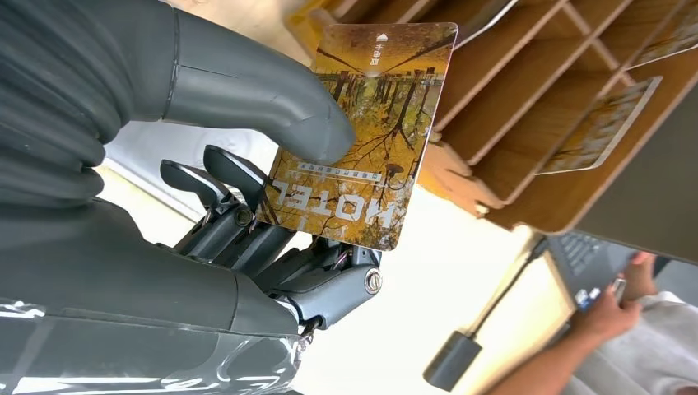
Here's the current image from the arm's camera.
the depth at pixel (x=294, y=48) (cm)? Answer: 24.0
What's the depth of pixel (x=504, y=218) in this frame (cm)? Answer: 20.8
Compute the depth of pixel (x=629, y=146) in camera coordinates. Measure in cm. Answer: 18.0
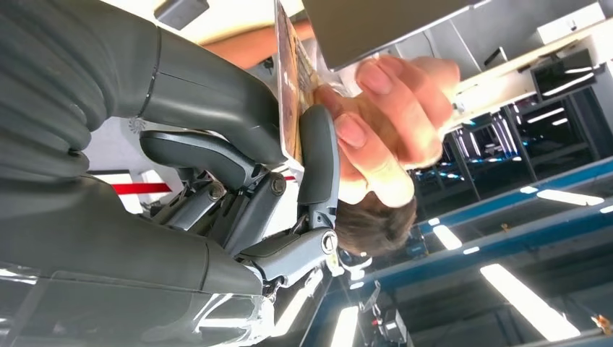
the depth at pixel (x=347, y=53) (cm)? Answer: 25.4
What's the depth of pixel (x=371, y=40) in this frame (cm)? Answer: 24.8
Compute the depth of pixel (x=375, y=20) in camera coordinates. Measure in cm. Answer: 25.1
